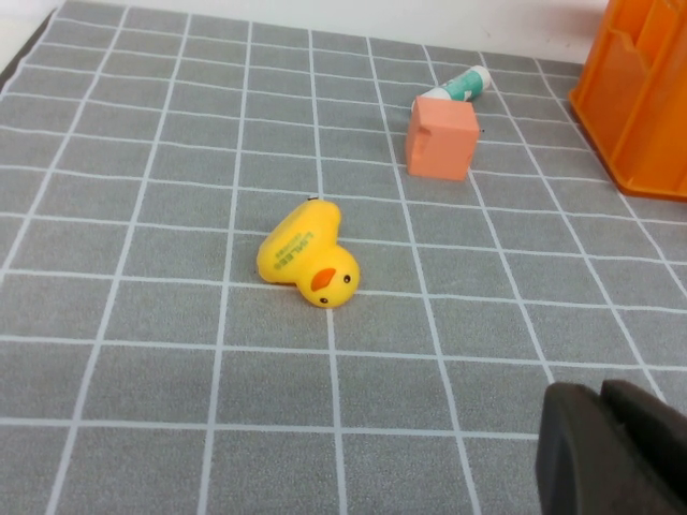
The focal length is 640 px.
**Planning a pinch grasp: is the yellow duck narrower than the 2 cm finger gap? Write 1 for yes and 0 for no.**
0

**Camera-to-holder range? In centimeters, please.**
40.4 cm.

